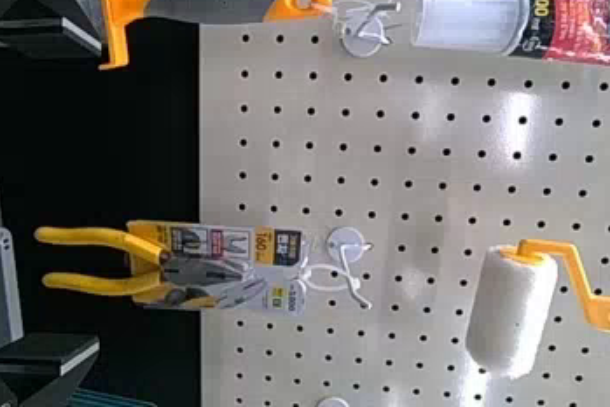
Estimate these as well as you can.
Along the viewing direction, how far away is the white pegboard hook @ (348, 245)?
33.9 centimeters
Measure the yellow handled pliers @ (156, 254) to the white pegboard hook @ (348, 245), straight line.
16.3 centimeters
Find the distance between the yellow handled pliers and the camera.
28.0 centimeters
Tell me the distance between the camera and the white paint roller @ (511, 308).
23.7 centimeters
